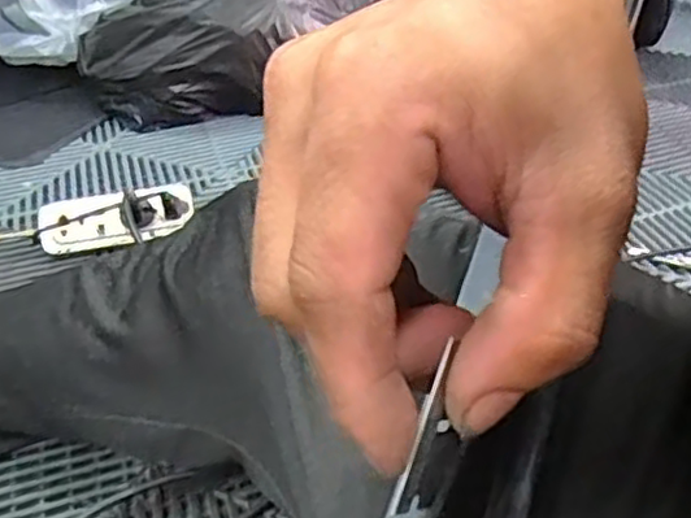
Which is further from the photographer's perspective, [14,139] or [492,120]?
[14,139]

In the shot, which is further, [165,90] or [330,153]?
[165,90]

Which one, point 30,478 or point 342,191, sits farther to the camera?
point 30,478

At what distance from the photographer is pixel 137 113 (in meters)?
1.07

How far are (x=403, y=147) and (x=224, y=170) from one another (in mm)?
867

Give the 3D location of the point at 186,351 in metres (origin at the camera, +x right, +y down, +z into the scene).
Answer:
(-0.104, 0.060, 0.538)

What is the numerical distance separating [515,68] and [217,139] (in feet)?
3.09

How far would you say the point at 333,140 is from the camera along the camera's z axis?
152 mm

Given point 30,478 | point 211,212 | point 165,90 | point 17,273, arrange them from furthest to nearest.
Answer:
point 165,90
point 17,273
point 30,478
point 211,212

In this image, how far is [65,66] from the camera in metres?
1.18

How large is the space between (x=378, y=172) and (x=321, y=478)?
0.29 metres

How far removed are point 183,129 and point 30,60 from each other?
10.08 inches

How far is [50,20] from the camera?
3.475 ft

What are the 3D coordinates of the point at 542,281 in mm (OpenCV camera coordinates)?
(41, 4, 163)

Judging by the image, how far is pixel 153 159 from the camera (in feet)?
3.38

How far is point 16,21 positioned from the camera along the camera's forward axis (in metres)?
1.17

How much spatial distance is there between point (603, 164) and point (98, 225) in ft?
2.46

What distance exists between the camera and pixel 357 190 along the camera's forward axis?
15.1cm

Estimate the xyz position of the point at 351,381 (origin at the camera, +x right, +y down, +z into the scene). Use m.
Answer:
(0.001, 0.024, 0.161)

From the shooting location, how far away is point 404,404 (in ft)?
0.55

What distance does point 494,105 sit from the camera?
156 mm

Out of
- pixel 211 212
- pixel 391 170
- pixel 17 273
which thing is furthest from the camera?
pixel 17 273

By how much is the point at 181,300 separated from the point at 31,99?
72.7 cm
